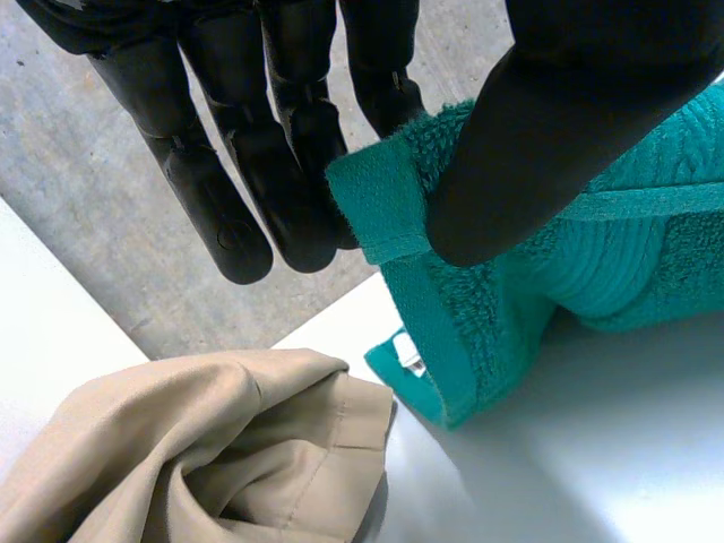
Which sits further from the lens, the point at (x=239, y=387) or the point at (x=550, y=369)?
the point at (x=550, y=369)
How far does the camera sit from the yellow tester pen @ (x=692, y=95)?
No yellow tester pen in view, so I can't say.
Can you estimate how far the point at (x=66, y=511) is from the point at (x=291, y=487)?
9.6 cm
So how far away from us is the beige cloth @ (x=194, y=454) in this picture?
17.7 cm
